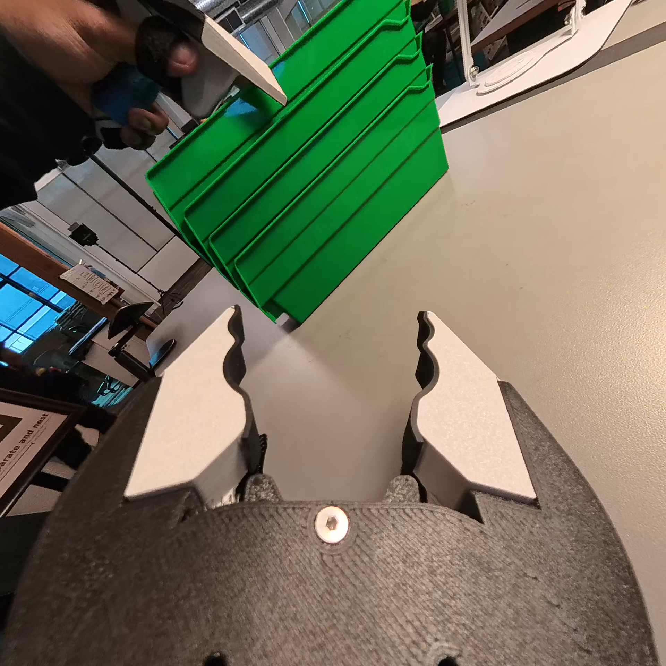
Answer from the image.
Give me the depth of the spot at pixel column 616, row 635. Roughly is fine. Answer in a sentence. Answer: It's 0.04 meters away.
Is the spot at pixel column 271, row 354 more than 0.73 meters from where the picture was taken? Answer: Nope.
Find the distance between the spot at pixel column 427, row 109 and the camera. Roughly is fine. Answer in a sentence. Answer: I'd estimate 0.29 meters.
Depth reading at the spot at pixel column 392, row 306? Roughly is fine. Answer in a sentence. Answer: The spot at pixel column 392, row 306 sits about 0.24 meters away.
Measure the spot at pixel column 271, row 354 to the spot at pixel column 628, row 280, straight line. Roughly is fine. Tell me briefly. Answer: Around 0.29 meters.
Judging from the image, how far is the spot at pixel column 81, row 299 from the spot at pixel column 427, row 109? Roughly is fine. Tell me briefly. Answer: Close to 2.96 meters.
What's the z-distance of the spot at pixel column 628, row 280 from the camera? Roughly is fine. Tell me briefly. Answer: Estimated at 0.15 meters.
